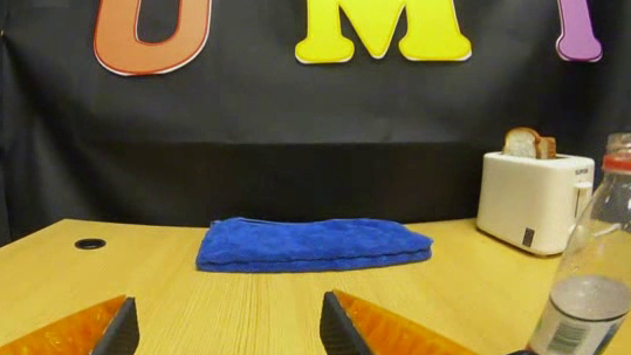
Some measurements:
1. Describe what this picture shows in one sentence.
A gripper's orange and black fingers reach over a wooden table holding a folded blue cloth, a white toaster with bread in it and a clear plastic bottle, with colourful letters on a black backdrop behind.
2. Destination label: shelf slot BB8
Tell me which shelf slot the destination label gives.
The destination label gives shelf slot BB8.
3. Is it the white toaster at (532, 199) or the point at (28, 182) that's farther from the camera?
The point at (28, 182).
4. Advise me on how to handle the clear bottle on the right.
Grip it gently around its body and keep it upright, so that it isn't crushed or tipped over.
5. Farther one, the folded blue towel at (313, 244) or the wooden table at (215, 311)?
The folded blue towel.
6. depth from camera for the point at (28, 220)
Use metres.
Approx. 0.662 meters.
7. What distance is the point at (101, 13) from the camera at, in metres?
Approx. 0.635 meters.
